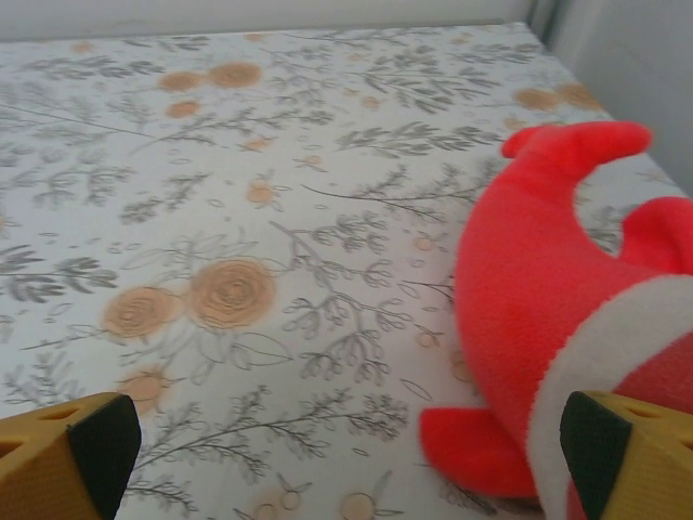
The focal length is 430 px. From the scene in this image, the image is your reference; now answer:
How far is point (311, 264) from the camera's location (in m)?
0.208

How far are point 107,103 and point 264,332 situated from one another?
0.221m

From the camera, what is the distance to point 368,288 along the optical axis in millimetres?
200

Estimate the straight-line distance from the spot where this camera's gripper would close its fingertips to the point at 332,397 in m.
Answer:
0.075

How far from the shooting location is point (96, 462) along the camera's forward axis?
0.081 m

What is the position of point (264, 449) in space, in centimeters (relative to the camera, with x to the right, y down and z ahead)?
(-3.0, 6.8, 15.3)

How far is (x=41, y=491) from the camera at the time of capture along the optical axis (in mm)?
67

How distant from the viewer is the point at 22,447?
6.9cm

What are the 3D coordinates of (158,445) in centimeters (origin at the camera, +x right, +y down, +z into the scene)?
(-6.8, 6.7, 15.3)

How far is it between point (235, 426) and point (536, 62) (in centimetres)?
35.6

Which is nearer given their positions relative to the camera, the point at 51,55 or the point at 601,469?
the point at 601,469

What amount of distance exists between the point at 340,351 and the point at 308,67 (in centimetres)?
24.6

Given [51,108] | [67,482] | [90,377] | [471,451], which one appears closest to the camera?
[67,482]

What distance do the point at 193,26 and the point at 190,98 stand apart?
0.547ft

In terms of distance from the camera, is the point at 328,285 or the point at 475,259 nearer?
the point at 475,259

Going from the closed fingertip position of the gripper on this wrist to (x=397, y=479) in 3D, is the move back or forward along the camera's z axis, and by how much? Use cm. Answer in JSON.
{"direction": "forward", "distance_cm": 5.4}

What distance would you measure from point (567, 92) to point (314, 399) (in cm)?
29.8

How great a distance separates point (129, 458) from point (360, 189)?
0.595ft

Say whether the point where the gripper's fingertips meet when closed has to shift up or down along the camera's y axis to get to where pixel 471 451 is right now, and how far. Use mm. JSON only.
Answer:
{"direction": "down", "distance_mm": 30}

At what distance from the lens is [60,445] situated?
7.1cm

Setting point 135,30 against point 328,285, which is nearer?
point 328,285

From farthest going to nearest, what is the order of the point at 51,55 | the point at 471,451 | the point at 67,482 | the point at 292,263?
the point at 51,55, the point at 292,263, the point at 471,451, the point at 67,482

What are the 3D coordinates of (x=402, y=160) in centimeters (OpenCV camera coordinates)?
(3.3, -6.0, 26.2)

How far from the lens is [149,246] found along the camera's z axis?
0.698 feet

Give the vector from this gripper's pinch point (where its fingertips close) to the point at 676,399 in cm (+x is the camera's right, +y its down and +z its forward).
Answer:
(7.3, -0.3, 0.1)

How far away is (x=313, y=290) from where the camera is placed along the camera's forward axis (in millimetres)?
198

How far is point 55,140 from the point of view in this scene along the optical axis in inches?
10.47
